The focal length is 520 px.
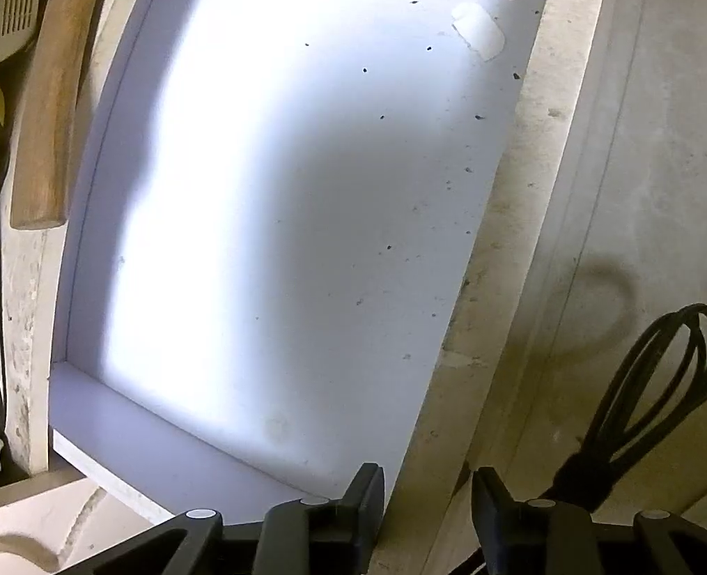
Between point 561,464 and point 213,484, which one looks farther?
point 213,484

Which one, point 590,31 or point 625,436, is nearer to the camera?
point 590,31

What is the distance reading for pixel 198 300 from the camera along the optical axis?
0.927 feet

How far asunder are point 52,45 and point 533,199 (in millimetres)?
211

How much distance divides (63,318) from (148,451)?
0.482 feet

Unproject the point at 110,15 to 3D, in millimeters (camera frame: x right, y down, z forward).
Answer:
(-118, -131, 202)

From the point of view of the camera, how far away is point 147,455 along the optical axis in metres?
0.247

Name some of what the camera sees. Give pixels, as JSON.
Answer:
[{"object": "bundled cable", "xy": [653, 392]}]

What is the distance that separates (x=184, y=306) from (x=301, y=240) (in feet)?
0.281

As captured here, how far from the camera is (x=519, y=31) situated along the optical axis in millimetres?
205

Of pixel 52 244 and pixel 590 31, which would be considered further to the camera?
pixel 52 244

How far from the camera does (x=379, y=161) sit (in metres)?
0.235

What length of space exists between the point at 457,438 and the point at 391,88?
0.172 meters

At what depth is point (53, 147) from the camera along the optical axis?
0.612 ft

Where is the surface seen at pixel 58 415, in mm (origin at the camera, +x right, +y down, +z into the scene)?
(-173, 66, 258)

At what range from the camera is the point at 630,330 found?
0.185m

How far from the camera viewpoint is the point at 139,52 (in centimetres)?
31.4

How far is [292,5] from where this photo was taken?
25.8 cm
